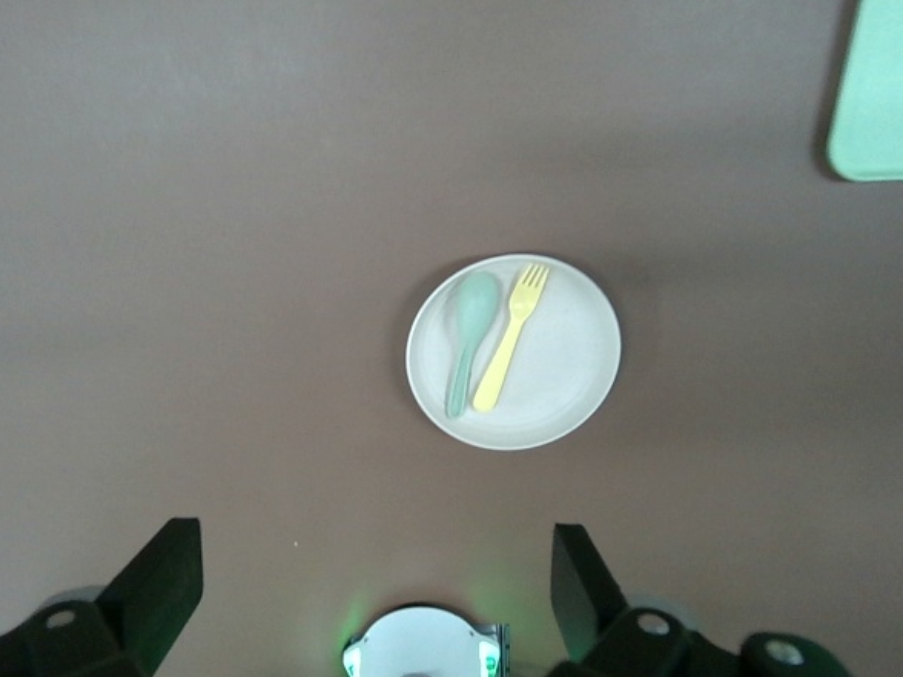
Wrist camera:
Please give the horizontal and the vertical move that line up the jaws with the fork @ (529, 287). Report lengths in centimeters.
11.3 cm to the right, then 6.9 cm up
left or right of the gripper, the spoon?
right
How deep is the fork relative to the fingertips, in the gripper's pointing direction in centimeters?
approx. 39.0 cm
How should I move, left or right, to get my gripper in line with the plate @ (559, 379)?
right
How far to go forward till I'm level with the plate @ (559, 379) in centimeters?
approx. 42.0 cm
What's the camera's distance to the spoon in centimeters?
approx. 53.9 cm
